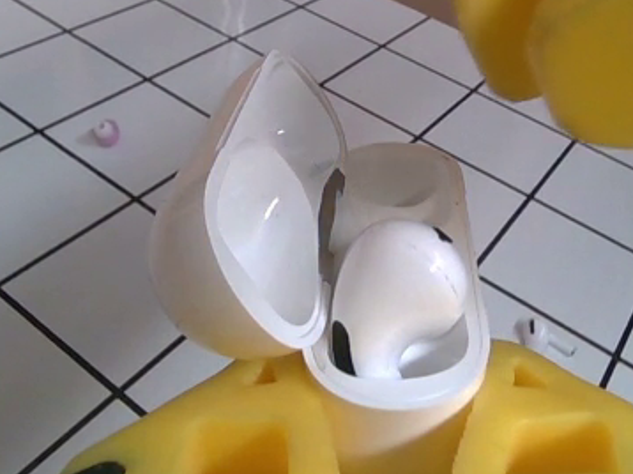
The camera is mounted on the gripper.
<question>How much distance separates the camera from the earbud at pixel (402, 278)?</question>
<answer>~3.0 inches.</answer>
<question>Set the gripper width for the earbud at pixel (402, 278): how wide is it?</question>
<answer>~0.6 inches.</answer>
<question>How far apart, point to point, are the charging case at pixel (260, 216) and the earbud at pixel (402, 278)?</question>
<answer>~0.7 inches.</answer>
